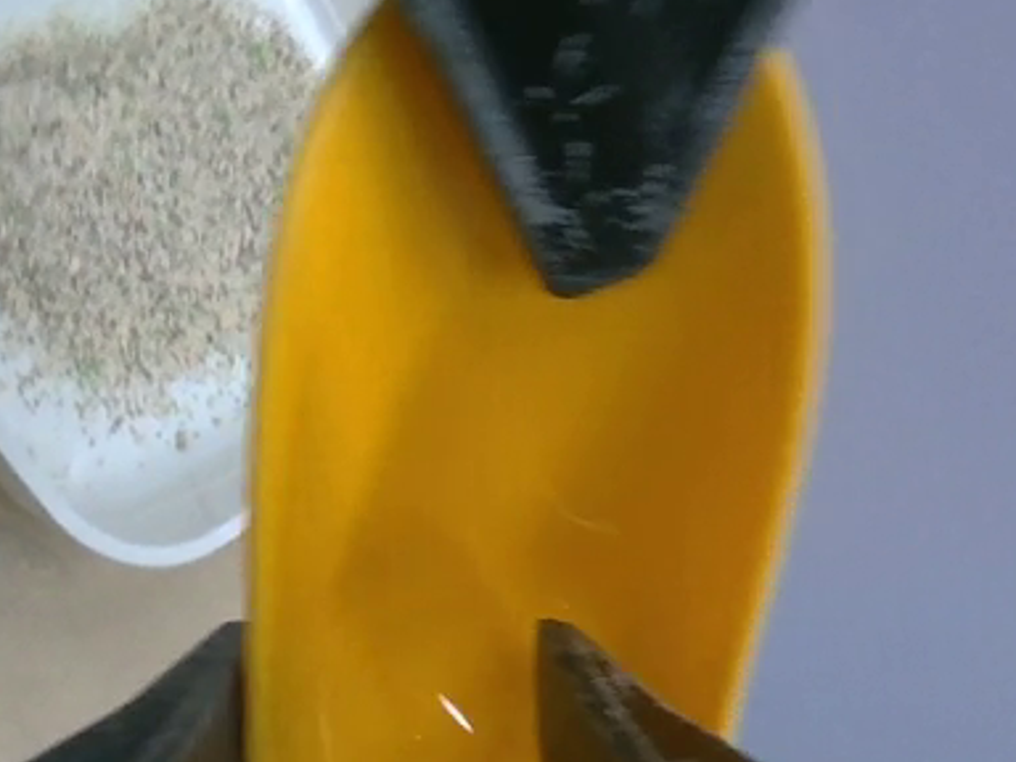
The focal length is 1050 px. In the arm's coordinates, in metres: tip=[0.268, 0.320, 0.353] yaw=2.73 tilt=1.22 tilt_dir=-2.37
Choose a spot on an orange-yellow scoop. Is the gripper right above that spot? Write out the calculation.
Orange-yellow scoop: at (490, 456)
Where the gripper would land: (400, 643)
Offset right in the image ≈ -0.009 m (measured parallel to the ground, though from here the point appears right of the landing spot)
Offset up in the image ≈ 0.021 m
Image right, in the arm's axes = (cos(yaw), sin(yaw)) = (cos(2.73), sin(2.73)) = (-0.916, 0.400)
Image up, in the arm's axes = (-sin(yaw), cos(yaw)) = (-0.400, -0.916)
Move = offset right × image right + offset up × image up = -0.009 × (-0.916, 0.400) + 0.021 × (-0.400, -0.916) = (0.000, -0.023) m
Target = tip + move = (0.268, 0.320) + (0.000, -0.023) = (0.268, 0.297) m
Distance to move = √(0.000² + (-0.023)²) = 0.023 m
Lined up (within 0.02 m)? 0.023 ≥ 0.02, so no
